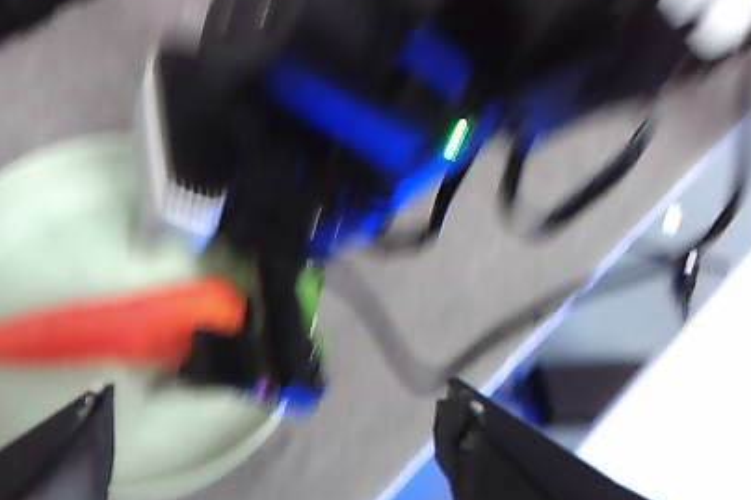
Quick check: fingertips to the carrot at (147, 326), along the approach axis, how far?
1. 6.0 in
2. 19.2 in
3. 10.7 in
3

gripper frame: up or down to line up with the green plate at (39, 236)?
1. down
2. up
1

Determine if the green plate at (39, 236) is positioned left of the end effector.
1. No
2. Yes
2

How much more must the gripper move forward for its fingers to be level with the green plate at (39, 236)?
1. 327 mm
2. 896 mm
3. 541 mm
1

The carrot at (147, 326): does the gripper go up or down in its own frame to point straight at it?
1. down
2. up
1

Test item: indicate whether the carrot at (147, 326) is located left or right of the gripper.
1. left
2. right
1

